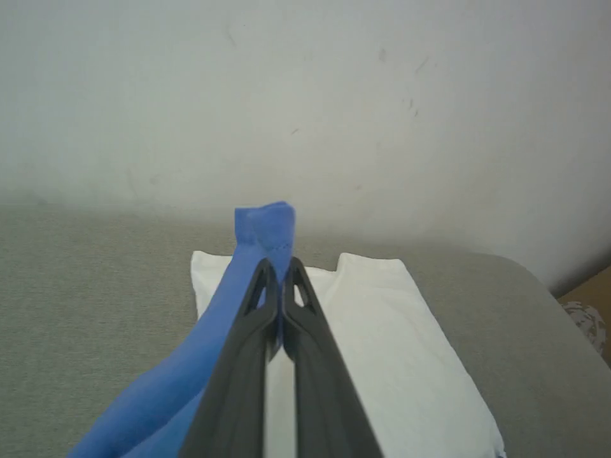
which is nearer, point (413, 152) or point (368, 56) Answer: Point (368, 56)
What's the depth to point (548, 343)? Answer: 0.446 metres
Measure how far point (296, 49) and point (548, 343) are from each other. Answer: 0.521 metres
